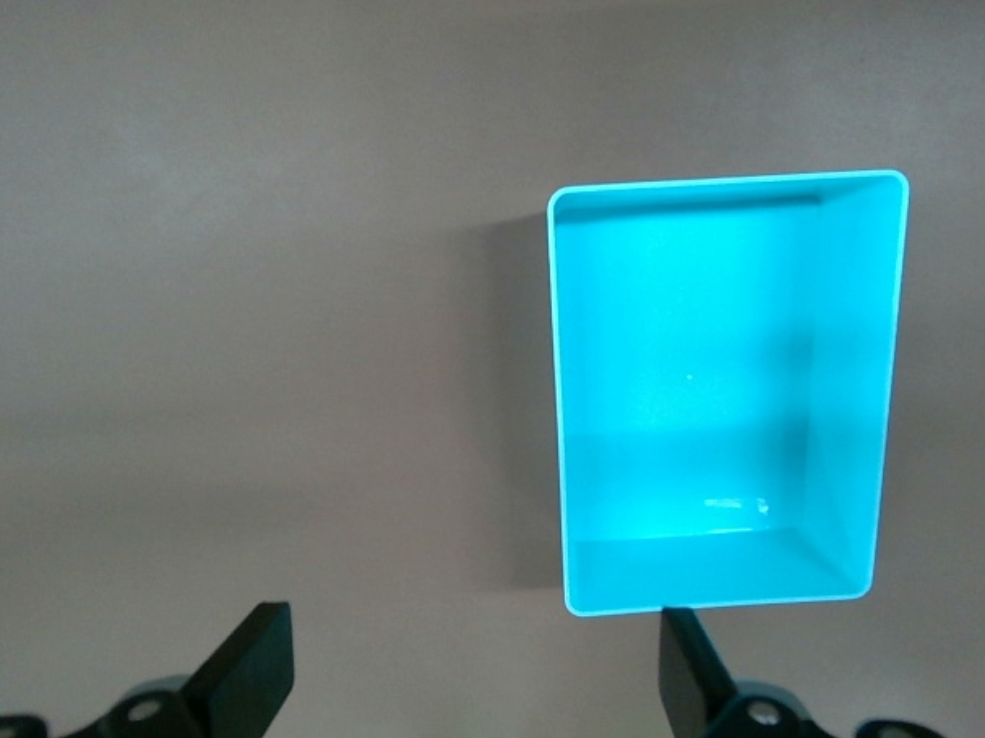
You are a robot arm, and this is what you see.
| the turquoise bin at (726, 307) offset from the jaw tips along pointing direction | 12.8 in |
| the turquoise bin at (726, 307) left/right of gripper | right |
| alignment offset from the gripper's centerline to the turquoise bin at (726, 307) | right 6.6 in / up 3.4 in |
